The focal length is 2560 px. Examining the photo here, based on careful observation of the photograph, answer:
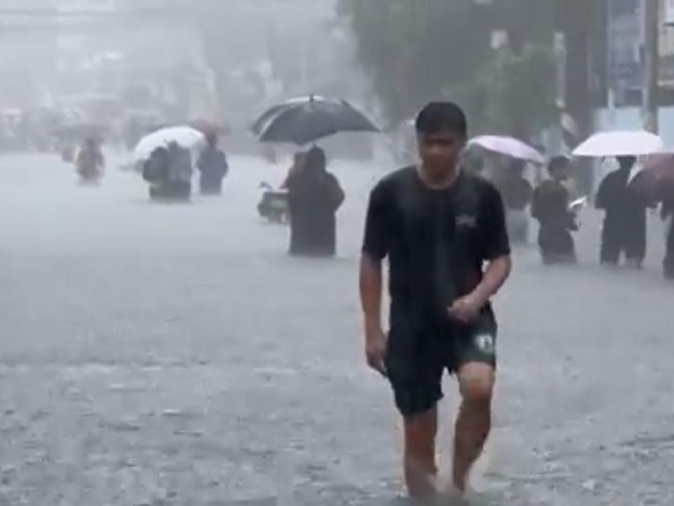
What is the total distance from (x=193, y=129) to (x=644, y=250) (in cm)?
3548

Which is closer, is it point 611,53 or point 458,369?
point 458,369

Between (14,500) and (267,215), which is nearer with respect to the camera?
(14,500)

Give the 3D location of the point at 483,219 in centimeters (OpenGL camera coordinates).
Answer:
(52, 12, -913)

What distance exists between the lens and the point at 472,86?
55.4 m

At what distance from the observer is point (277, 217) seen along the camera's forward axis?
143 feet

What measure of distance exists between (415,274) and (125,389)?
581 cm

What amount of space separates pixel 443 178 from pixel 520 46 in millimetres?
48244

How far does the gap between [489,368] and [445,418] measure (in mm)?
3907

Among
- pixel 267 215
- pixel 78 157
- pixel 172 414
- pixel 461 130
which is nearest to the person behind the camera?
pixel 461 130

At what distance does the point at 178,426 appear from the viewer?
12755 millimetres

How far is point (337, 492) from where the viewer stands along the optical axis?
10.4 m

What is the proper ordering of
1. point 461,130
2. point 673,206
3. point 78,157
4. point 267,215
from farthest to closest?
point 78,157 > point 267,215 > point 673,206 > point 461,130

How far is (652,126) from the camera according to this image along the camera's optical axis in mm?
52022

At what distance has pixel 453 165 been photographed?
9099 millimetres

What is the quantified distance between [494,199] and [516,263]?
21355 mm

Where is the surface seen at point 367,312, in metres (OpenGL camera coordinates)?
(0.11, -0.21, -9.30)

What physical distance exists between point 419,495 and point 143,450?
2306 millimetres

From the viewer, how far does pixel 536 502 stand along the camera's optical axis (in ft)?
33.0

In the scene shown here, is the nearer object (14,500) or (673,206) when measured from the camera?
(14,500)

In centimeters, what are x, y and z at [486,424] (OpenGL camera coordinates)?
(55, -63, -935)

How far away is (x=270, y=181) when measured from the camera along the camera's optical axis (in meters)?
62.7

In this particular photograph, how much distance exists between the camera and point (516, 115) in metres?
54.0
